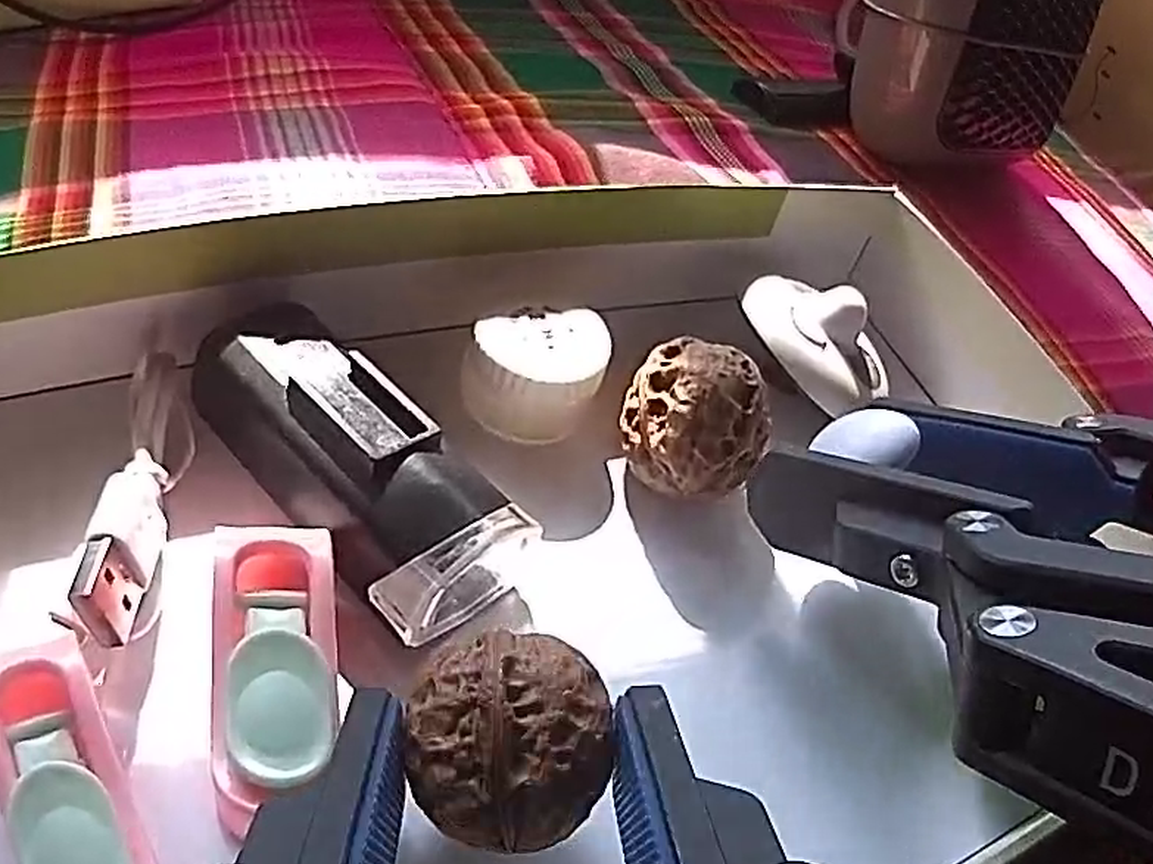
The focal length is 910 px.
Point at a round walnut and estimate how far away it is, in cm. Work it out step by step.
Location: (507, 723)
Opposite edges: (509, 632), (509, 851)
Apparent size = 851 - 632 = 219 px
True size ≈ 2.9 cm
Depth = focal length × true size / apparent size = 910 × 2.9 / 219 = 12.1 cm
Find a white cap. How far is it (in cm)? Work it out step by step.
Location: (541, 365)
Opposite edges: (463, 376), (603, 376)
Apparent size = 603 - 463 = 140 px
True size ≈ 2.6 cm
Depth = focal length × true size / apparent size = 910 × 2.6 / 140 = 16.9 cm
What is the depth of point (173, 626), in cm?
14.1
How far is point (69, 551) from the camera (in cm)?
14.5
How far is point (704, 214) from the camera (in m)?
0.20
